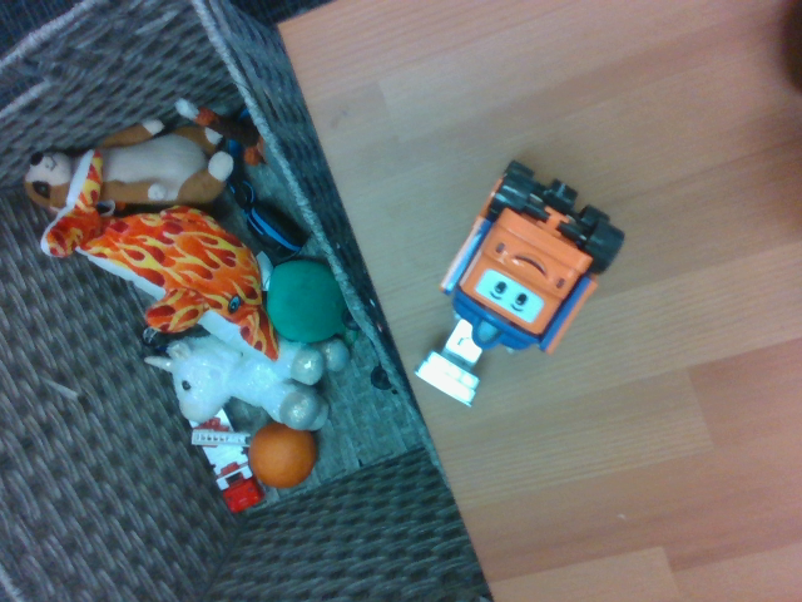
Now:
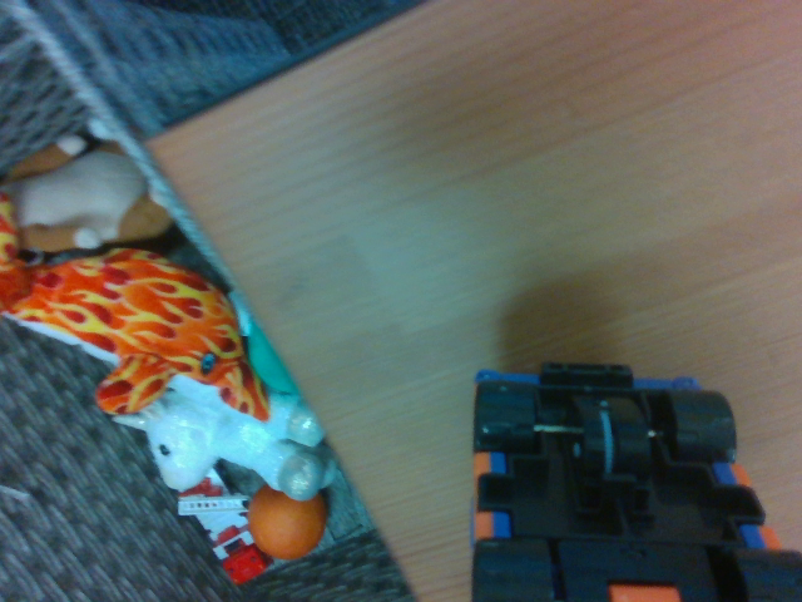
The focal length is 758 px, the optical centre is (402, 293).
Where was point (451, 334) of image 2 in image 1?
[432, 142]
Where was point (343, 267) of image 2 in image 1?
[375, 99]
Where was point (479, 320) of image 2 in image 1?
[447, 134]
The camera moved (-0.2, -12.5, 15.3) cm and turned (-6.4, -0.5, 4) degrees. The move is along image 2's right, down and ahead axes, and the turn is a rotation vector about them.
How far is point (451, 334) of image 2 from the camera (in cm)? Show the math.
In image 1: (432, 142)
Lens distortion: small
With the camera's turn undone = (432, 142) rotated by (6.4, 0.5, -4) degrees = (426, 50)
Disparity in y = 50 - 334 = -284 px
Pixels from centre = 50 - 293 = -243 px
Depth = (focal length * move down - pixels from centre * move ahead) / disparity = (758 * (-12.5) - (-243) * 15.3) / (-284) = (-9475 - (-3717.9)) / (-284) = -5757.1 / (-284) = 20.3 cm
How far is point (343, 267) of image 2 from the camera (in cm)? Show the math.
In image 1: (375, 99)
Lens distortion: small
With the camera's turn undone = (375, 99) rotated by (6.4, 0.5, -4) degrees = (364, 8)
Disparity in y = 8 - 267 = -259 px
Pixels from centre = 8 - 293 = -285 px
Depth = (focal length * move down - pixels from centre * move ahead) / disparity = (758 * (-12.5) - (-285) * 15.3) / (-259) = (-9475 - (-4360.5)) / (-259) = -5114.5 / (-259) = 19.7 cm
